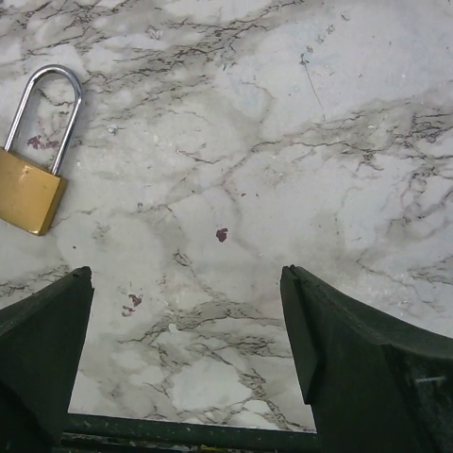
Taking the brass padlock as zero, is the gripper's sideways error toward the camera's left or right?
right

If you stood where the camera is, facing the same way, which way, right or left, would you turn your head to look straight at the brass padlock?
left

